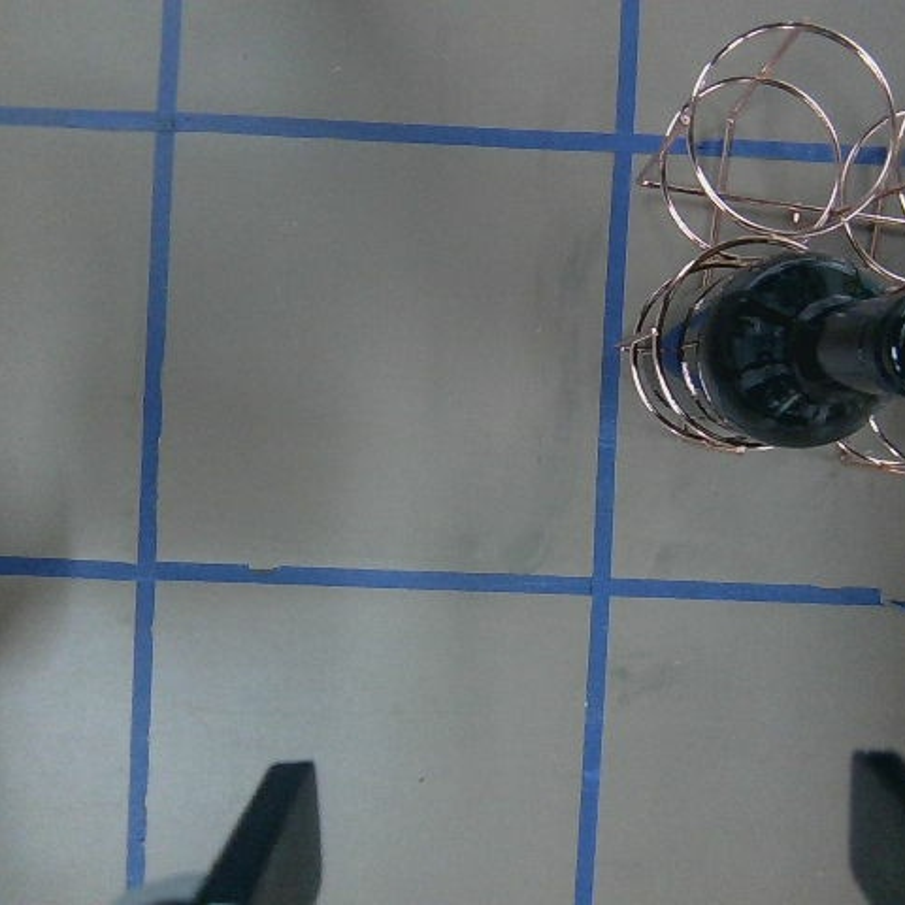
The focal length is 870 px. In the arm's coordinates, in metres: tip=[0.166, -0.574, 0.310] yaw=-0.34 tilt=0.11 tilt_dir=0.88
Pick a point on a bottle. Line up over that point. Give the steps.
Bottle: at (800, 344)
Going straight down, the gripper lands at: (517, 566)
Offset right in the picture ≈ 0.086 m
Offset up in the picture ≈ 0.093 m
Picture right, in the arm's axes = (cos(yaw), sin(yaw)) = (cos(-0.34), sin(-0.34)) = (0.943, -0.333)
Picture up, in the arm's axes = (-sin(yaw), cos(yaw)) = (0.333, 0.943)
Move = offset right * picture right + offset up * picture up = 0.086 * (0.943, -0.333) + 0.093 * (0.333, 0.943) = (0.112, 0.059) m
Target = tip + move = (0.166, -0.574) + (0.112, 0.059) = (0.278, -0.515) m
Length of the move = sqrt(0.112^2 + 0.059^2) = 0.127 m
Lined up before moving (within 0.02 m)? 0.127 >= 0.02, so no
